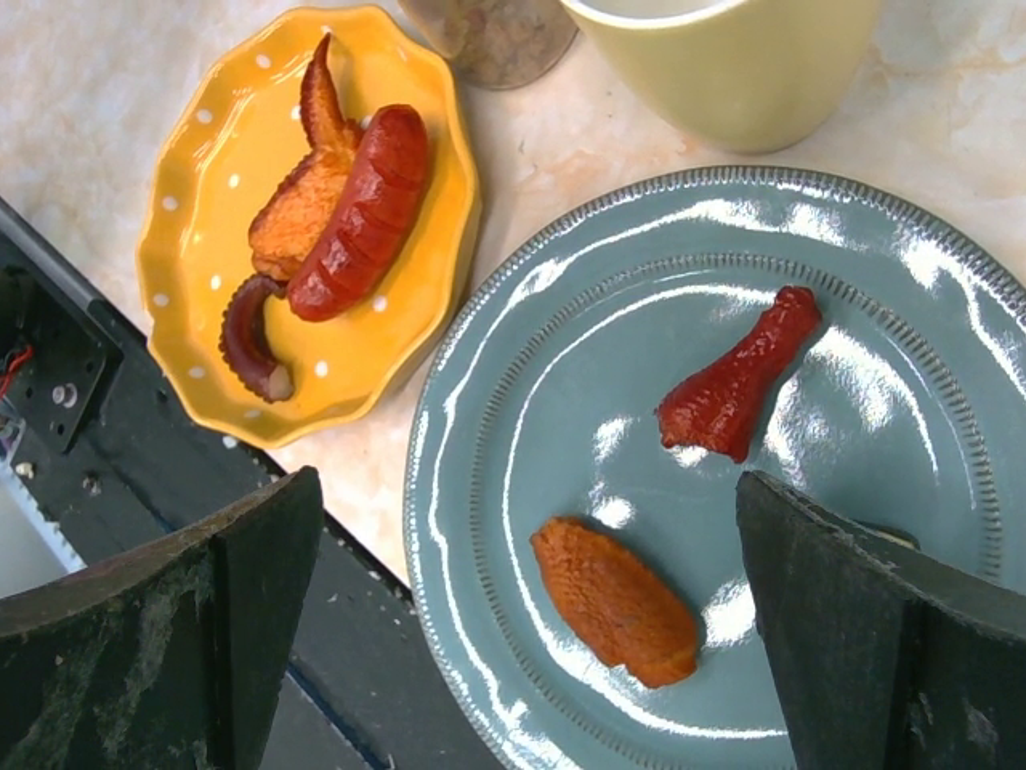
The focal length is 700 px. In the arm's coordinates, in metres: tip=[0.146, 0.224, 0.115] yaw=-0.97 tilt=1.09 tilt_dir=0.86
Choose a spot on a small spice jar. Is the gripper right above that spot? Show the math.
Small spice jar: pixel (500, 39)
Spot straight below the gripper: (658, 490)
Error right in the picture ≈ -0.049 m
Error up in the picture ≈ 0.168 m
Picture right, in the arm's axes = (cos(yaw), sin(yaw)) = (cos(-0.97), sin(-0.97)) = (0.565, -0.825)
Picture up, in the arm's axes = (-sin(yaw), cos(yaw)) = (0.825, 0.565)
Move = error right × picture right + error up × picture up = -0.049 × (0.565, -0.825) + 0.168 × (0.825, 0.565) = (0.111, 0.135) m
Goal = tip + move = (0.146, 0.224) + (0.111, 0.135) = (0.257, 0.359) m
Distance to move = √(0.111² + 0.135²) = 0.175 m
Lined up (within 0.02 m)? 0.175 ≥ 0.02, so no
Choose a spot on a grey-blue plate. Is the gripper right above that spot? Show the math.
Grey-blue plate: pixel (938, 432)
Spot straight below the gripper: (658, 490)
Error right in the picture ≈ 0.086 m
Error up in the picture ≈ 0.015 m
Picture right, in the arm's axes = (cos(yaw), sin(yaw)) = (cos(-0.97), sin(-0.97)) = (0.565, -0.825)
Picture up, in the arm's axes = (-sin(yaw), cos(yaw)) = (0.825, 0.565)
Move = error right × picture right + error up × picture up = 0.086 × (0.565, -0.825) + 0.015 × (0.825, 0.565) = (0.061, -0.062) m
Goal = tip + move = (0.146, 0.224) + (0.061, -0.062) = (0.207, 0.162) m
Distance to move = √(0.061² + (-0.062)²) = 0.087 m
Lined up (within 0.02 m)? 0.087 ≥ 0.02, so no
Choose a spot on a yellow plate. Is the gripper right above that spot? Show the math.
Yellow plate: pixel (236, 145)
Spot straight below the gripper: (658, 490)
Error right in the picture ≈ -0.208 m
Error up in the picture ≈ 0.170 m
Picture right, in the arm's axes = (cos(yaw), sin(yaw)) = (cos(-0.97), sin(-0.97)) = (0.565, -0.825)
Picture up, in the arm's axes = (-sin(yaw), cos(yaw)) = (0.825, 0.565)
Move = error right × picture right + error up × picture up = -0.208 × (0.565, -0.825) + 0.170 × (0.825, 0.565) = (0.023, 0.268) m
Goal = tip + move = (0.146, 0.224) + (0.023, 0.268) = (0.169, 0.492) m
Distance to move = √(0.023² + 0.268²) = 0.269 m
Lined up (within 0.02 m)? 0.269 ≥ 0.02, so no
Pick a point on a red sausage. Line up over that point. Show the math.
Red sausage: pixel (358, 247)
Spot straight below the gripper: (658, 490)
Error right in the picture ≈ -0.111 m
Error up in the picture ≈ 0.094 m
Picture right, in the arm's axes = (cos(yaw), sin(yaw)) = (cos(-0.97), sin(-0.97)) = (0.565, -0.825)
Picture up, in the arm's axes = (-sin(yaw), cos(yaw)) = (0.825, 0.565)
Move = error right × picture right + error up × picture up = -0.111 × (0.565, -0.825) + 0.094 × (0.825, 0.565) = (0.015, 0.145) m
Goal = tip + move = (0.146, 0.224) + (0.015, 0.145) = (0.161, 0.369) m
Distance to move = √(0.015² + 0.145²) = 0.146 m
Lined up before the move (within 0.02 m)? 0.146 ≥ 0.02, so no
